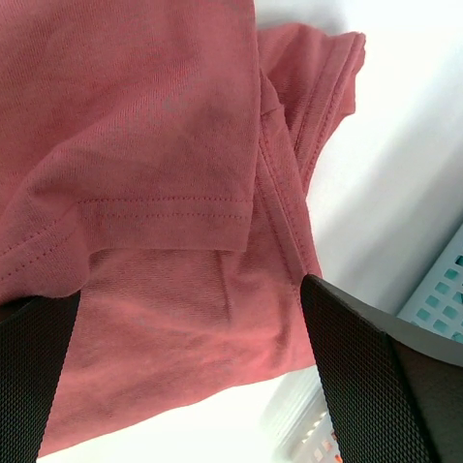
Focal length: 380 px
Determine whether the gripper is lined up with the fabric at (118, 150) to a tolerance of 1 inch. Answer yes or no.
no
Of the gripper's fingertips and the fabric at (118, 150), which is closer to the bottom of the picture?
The gripper's fingertips are closer to the bottom edge than the fabric at (118, 150).
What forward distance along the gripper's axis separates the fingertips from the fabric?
0.9 inches or so.
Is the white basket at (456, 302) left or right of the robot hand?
Right, no doubt.
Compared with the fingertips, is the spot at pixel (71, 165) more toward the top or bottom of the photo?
The spot at pixel (71, 165) is nearer the top of the photo than the fingertips.
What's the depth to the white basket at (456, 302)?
9.0 inches.
